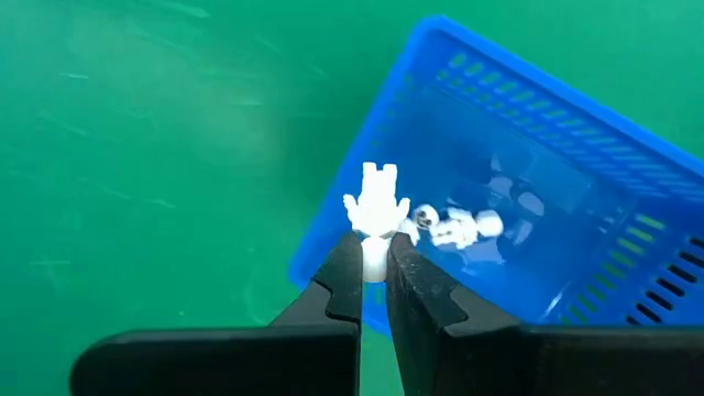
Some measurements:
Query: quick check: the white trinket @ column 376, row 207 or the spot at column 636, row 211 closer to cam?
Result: white trinket @ column 376, row 207
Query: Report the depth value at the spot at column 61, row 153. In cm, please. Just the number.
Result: 20
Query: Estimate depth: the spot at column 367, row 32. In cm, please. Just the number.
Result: 17
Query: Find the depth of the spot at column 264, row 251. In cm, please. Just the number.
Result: 20
